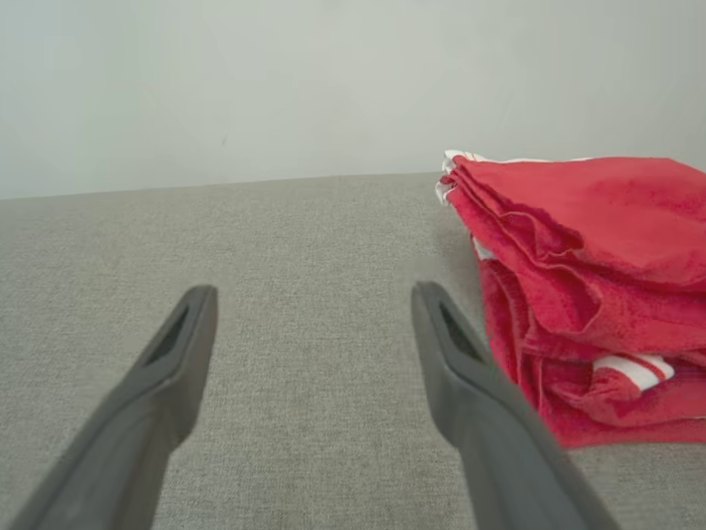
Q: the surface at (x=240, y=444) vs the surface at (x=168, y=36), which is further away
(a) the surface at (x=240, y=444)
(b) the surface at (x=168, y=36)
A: b
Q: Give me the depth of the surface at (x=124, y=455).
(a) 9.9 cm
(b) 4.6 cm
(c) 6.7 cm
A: c
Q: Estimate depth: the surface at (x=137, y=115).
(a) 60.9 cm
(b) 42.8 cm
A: a
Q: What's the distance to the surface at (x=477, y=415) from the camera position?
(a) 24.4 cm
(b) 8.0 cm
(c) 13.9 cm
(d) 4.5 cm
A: b
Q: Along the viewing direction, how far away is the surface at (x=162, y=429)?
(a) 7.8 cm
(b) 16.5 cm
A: a
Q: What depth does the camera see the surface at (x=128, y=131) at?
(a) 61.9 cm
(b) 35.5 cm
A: a
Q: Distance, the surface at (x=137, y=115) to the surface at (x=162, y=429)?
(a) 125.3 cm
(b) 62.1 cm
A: b
